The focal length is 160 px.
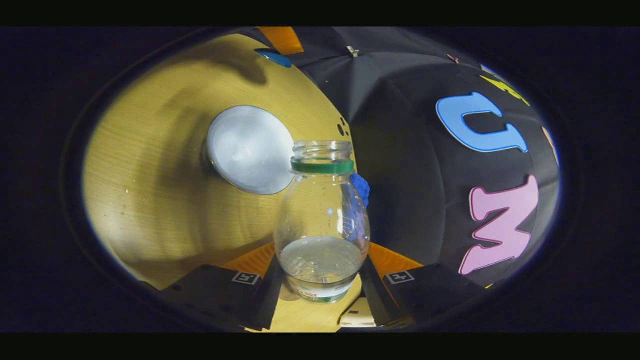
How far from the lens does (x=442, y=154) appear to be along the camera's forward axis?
0.343 m

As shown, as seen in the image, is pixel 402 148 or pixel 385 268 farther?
pixel 402 148

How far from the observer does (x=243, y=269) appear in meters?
0.089

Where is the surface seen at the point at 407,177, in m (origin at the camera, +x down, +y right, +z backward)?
(-0.060, 0.266, -0.424)

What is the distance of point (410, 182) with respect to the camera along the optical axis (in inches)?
16.42

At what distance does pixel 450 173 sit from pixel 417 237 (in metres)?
0.212

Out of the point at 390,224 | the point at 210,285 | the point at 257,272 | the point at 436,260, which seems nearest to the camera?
the point at 210,285

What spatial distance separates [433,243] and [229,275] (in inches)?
17.49

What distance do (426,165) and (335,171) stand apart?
0.429m

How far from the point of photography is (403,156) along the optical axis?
44.1 cm

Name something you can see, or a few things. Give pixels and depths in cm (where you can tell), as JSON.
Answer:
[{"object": "teacup", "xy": [249, 149]}, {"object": "uncapped bottle", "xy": [322, 220], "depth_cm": 8.9}]

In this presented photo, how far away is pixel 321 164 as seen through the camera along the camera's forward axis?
83 mm

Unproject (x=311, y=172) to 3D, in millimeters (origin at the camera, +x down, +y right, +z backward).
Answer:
(-14, -2, -85)

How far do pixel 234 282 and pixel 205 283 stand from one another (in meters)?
0.018

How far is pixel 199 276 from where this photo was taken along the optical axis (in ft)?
0.212

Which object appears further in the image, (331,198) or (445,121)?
(445,121)

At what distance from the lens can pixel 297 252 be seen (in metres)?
0.093

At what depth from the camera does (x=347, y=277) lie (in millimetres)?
97
